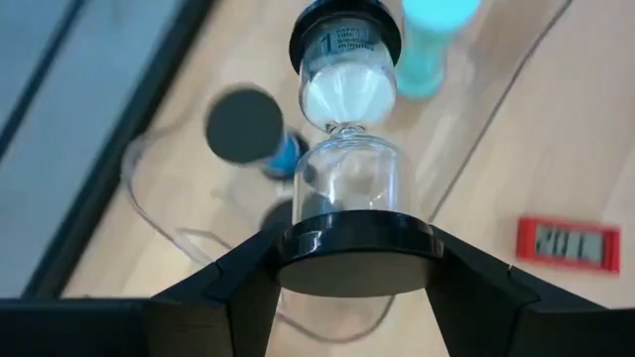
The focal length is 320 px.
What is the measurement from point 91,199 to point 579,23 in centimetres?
44.9

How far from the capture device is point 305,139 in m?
0.28

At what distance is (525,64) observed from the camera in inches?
10.49

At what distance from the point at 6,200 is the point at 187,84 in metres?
1.44

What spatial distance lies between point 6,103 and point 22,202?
16.49 inches

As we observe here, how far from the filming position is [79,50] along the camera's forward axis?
1261mm

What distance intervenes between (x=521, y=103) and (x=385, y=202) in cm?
24.1

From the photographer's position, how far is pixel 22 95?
1.27 meters

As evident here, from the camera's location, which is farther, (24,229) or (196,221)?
(24,229)

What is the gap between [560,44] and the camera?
10.42 inches

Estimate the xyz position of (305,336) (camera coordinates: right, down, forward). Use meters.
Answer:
(-0.013, 0.127, 0.262)

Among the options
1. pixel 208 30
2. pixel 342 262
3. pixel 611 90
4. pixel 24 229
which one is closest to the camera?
pixel 342 262

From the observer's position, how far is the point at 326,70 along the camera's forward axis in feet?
0.37

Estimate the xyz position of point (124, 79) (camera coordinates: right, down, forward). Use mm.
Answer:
(-752, -392, 1221)

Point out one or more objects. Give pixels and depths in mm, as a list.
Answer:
- white-sand hourglass (345, 149): 94 mm

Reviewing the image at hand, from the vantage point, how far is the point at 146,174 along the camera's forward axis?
11.77 inches

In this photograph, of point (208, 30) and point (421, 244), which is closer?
point (421, 244)

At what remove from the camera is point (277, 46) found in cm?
29.8
